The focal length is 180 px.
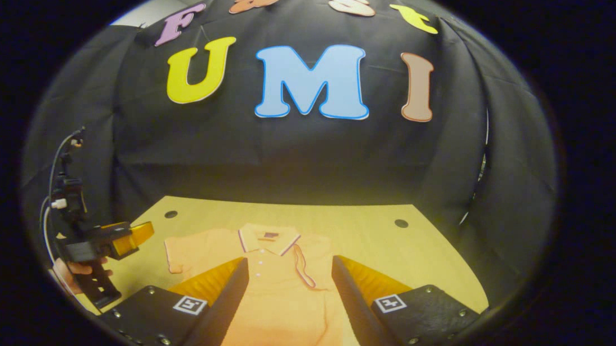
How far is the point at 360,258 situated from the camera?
40.2 cm

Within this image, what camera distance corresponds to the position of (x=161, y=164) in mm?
561

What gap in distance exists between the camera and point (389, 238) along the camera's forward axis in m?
0.47

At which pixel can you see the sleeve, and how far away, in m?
[183, 253], 0.335 m

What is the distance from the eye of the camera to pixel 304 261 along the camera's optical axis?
1.237ft

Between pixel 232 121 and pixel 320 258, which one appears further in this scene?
pixel 232 121

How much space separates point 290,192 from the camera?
0.64m

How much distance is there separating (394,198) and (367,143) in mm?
290

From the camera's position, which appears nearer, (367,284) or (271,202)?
(367,284)

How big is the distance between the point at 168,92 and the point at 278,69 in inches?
17.62

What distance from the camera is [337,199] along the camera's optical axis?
0.66 metres

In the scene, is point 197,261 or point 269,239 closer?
point 197,261

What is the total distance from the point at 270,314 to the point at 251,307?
4.0 cm

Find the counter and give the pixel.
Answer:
(378, 242)

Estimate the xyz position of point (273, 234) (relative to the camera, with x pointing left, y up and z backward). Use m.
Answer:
(0.093, -0.194, -0.463)

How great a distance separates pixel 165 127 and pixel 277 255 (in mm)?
672

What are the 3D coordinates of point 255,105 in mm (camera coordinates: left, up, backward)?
(161, 250, -523)

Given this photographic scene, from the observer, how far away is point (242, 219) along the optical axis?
20.72 inches

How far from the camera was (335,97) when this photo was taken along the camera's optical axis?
0.51m
